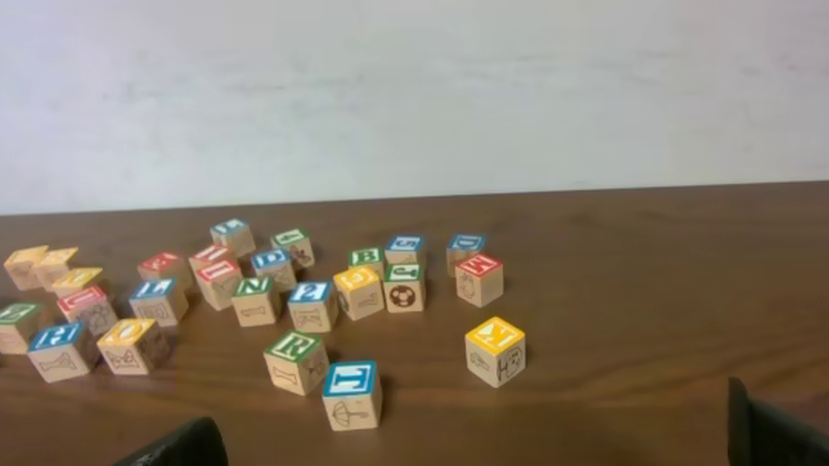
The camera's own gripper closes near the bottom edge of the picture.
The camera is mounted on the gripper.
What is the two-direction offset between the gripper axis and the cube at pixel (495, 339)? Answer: Right: 0.019 m, down: 0.107 m
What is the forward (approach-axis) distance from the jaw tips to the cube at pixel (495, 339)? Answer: 0.213 m
